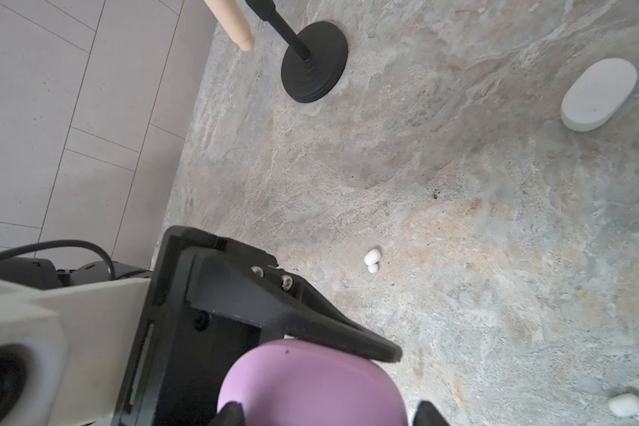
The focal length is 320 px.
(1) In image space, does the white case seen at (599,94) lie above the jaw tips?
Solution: Yes.
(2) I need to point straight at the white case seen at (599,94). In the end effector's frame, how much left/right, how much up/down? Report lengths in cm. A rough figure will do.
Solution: The in-plane displacement from the gripper axis to the white case seen at (599,94) amounts to 25 cm to the right and 6 cm up.
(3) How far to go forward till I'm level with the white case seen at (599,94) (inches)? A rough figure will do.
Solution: The forward offset of the white case seen at (599,94) from the gripper's fingertips along the gripper's axis is 10 in.
